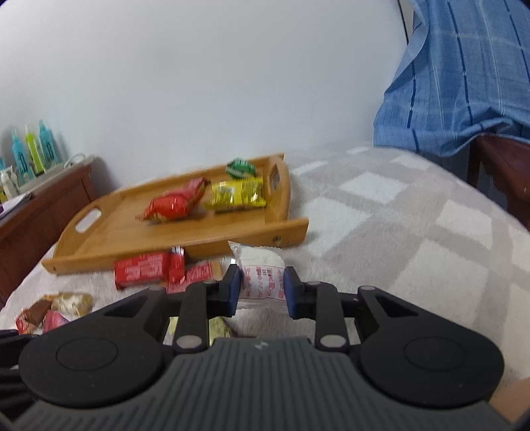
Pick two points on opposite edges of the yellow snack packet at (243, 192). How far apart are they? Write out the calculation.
Actual span: about 6.6 cm
Edges: (212, 196), (263, 191)
Span in pixels = sqrt((263 - 212)^2 + (196 - 191)^2) = 51 px
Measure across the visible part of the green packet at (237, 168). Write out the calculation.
Actual span: about 4.7 cm
Edges: (225, 168), (255, 168)
Span in pixels = 255 - 225 = 30 px
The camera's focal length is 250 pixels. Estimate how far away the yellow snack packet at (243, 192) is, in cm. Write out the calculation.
Distance from the camera = focal length * actual span / span in pixels = 250 * 6.6 / 51 = 32.4 cm
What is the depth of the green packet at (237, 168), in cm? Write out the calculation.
Distance from the camera = focal length * actual span / span in pixels = 250 * 4.7 / 30 = 39.2 cm
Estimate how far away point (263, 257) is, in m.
0.128
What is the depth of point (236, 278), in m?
0.112
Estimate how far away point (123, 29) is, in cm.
49.8
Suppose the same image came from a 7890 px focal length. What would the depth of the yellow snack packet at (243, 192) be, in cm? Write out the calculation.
Distance from the camera = focal length * actual span / span in pixels = 7890 * 6.6 / 51 = 1021.1 cm
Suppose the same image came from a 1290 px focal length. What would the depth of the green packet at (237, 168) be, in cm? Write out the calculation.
Distance from the camera = focal length * actual span / span in pixels = 1290 * 4.7 / 30 = 202.1 cm
